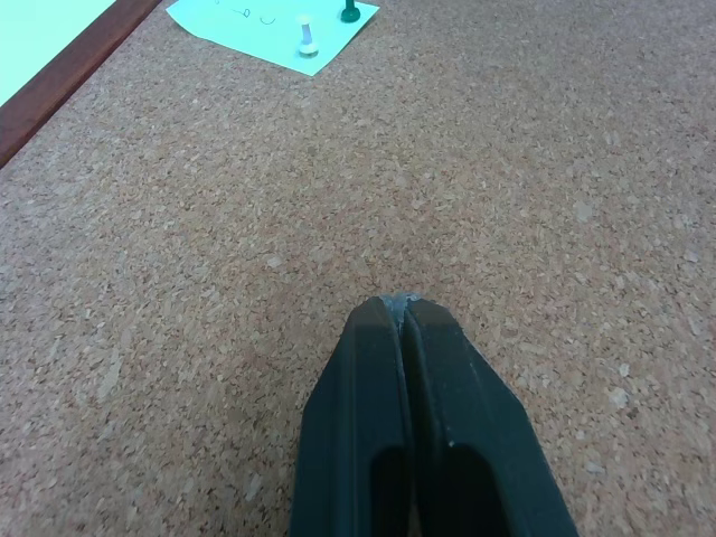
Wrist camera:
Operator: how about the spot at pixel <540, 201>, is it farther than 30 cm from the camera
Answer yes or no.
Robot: No
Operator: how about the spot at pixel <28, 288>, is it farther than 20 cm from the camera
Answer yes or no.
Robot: No
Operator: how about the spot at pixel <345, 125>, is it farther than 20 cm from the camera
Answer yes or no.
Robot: No
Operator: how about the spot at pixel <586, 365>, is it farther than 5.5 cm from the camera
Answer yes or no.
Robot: Yes
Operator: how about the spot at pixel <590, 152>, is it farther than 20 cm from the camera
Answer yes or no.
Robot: No
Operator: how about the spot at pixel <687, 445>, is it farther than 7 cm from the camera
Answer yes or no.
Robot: Yes
